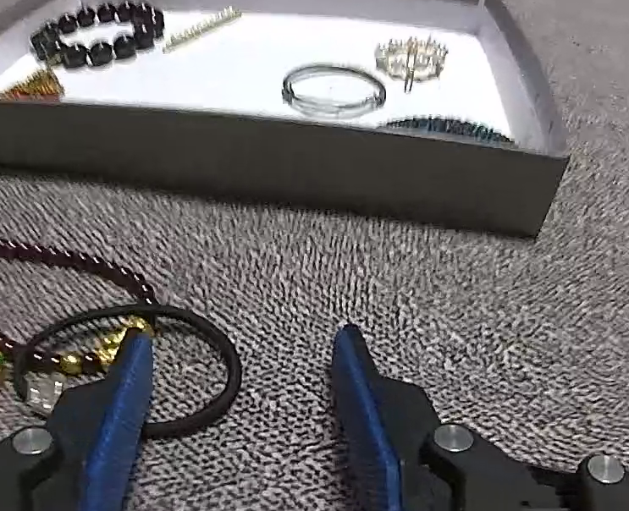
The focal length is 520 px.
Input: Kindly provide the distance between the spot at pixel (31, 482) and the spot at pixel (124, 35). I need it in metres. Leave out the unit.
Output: 0.273
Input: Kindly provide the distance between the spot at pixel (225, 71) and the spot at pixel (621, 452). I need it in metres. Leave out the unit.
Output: 0.248
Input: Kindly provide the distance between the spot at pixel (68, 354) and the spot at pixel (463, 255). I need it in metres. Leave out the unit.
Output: 0.128
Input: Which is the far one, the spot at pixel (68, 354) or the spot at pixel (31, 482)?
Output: spot at pixel (68, 354)
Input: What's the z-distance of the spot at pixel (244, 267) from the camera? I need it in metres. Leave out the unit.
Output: 0.164
